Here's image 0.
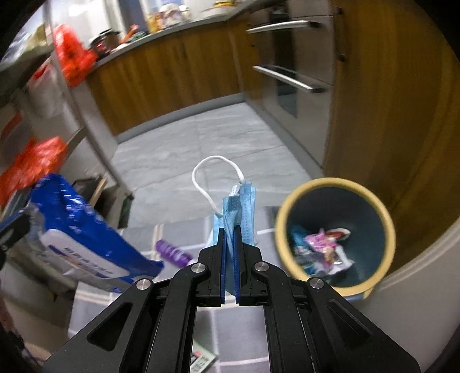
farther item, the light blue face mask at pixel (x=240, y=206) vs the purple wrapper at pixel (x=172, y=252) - the purple wrapper
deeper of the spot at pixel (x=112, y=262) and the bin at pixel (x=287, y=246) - the bin at pixel (x=287, y=246)
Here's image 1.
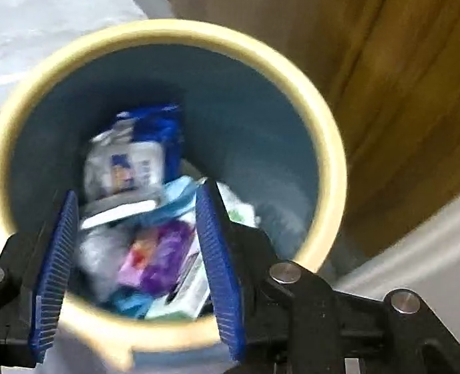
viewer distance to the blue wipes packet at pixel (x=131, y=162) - 16 inches
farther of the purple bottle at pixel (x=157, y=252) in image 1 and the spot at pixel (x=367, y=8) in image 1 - the purple bottle at pixel (x=157, y=252) in image 1
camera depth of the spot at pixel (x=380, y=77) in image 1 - 11 inches
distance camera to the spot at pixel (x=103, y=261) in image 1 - 15 inches
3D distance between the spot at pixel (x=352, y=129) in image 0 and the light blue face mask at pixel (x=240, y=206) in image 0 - 17 inches
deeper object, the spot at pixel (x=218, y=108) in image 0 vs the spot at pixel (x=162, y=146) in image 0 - the spot at pixel (x=218, y=108) in image 0
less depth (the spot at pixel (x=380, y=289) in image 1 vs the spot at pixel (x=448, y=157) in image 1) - the spot at pixel (x=380, y=289) in image 1
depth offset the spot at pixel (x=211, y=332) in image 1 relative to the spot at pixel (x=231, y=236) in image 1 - 5 inches
